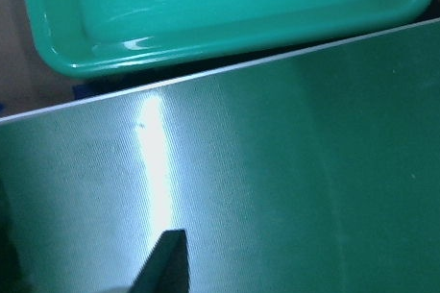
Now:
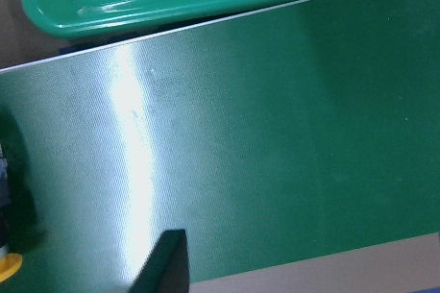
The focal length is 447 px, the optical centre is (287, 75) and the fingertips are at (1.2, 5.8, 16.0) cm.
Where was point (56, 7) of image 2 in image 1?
[70, 45]
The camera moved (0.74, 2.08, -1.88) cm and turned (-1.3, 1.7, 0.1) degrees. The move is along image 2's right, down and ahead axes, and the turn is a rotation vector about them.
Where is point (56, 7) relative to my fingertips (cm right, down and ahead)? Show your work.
Same point in image 1: (70, 45)
Lens distortion: small
With the camera's turn undone = (70, 45) rotated by (1.3, -1.7, -0.1) degrees = (53, 35)
Disparity in y = 35 - 7 = 28 px
Pixels from centre = 35 - 75 = -40 px
Depth = (focal length × move down - pixels from centre × move ahead) / disparity = (447 × 2.08 - (-40) × (-1.88)) / 28 = (929.76 - 75.2) / 28 = 854.56 / 28 = 30.5 cm
Right of the camera = (x - centre x) × depth / focal length = (56 - 287) × 30.5 / 447 = -15.8 cm
Down from the camera = (y - centre y) × depth / focal length = (7 - 75) × 30.5 / 447 = -4.6 cm
From the fingertips = (right, down, depth) - fingertips = (-15.8, -4.6, 30.5) - (1.2, 5.8, 16.0) = (-17.0, -10.4, 14.5) cm
Between the fingers? no
